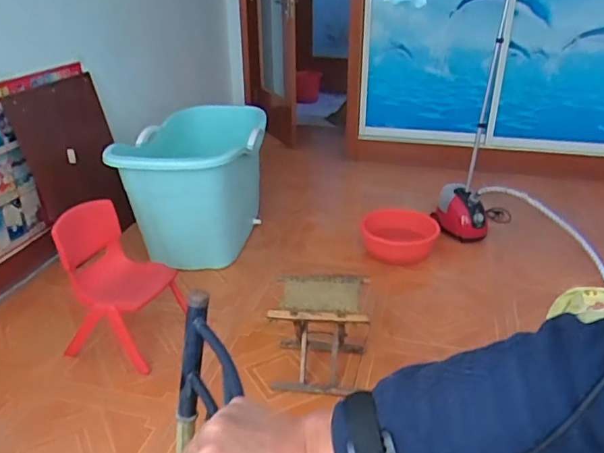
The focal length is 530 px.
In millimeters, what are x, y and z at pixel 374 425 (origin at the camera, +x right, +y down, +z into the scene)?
(55, 151, 392)

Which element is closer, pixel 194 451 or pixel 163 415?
pixel 194 451

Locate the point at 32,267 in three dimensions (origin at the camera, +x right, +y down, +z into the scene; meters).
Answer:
(-1.113, 0.172, 2.159)

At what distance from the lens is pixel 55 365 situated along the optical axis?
1.756 m

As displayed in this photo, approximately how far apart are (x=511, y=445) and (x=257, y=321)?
1714mm

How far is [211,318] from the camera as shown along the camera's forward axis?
1.989 meters

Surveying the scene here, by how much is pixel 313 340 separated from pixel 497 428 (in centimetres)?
142.4

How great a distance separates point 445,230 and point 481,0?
106.4 cm

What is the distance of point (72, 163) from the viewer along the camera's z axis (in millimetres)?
2323

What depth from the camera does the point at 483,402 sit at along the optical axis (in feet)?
1.193

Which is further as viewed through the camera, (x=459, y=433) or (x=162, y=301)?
(x=162, y=301)

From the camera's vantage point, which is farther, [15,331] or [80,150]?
[80,150]

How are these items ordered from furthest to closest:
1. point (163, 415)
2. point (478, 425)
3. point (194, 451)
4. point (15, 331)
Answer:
point (15, 331) → point (163, 415) → point (194, 451) → point (478, 425)

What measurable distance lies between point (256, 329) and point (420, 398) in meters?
1.645

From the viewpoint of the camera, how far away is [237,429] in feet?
1.331

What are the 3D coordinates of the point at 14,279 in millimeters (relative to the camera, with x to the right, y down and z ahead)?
(-1148, 215, 2086)

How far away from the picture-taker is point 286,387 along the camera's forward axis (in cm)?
161.4

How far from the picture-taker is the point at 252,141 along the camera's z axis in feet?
7.480

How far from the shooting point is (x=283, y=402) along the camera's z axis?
61.90 inches

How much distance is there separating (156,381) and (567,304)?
1.194m

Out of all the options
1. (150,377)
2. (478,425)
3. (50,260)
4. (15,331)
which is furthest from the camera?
(50,260)

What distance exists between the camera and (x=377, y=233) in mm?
2268

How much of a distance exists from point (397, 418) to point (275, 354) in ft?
4.599
